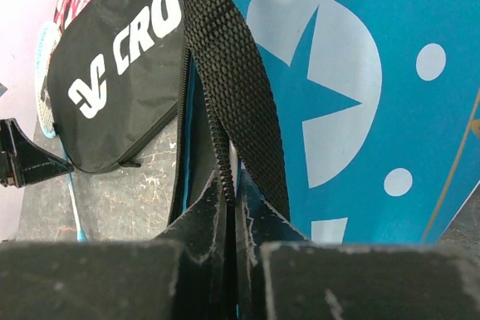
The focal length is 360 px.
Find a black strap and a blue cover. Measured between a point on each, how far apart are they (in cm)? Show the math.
Black strap: pixel (242, 110), depth ≈ 11.3 cm
Blue cover: pixel (418, 30), depth ≈ 20.2 cm
Difference in the image plane ≈ 11.3 cm
Depth difference = 20.2 - 11.3 = 8.9 cm
Straight-line distance = √(difference in the image plane² + depth difference²) = √(11.3² + 8.9²) = 14.4 cm
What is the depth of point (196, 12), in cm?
11.1
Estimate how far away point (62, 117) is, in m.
0.56
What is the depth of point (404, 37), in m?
0.20
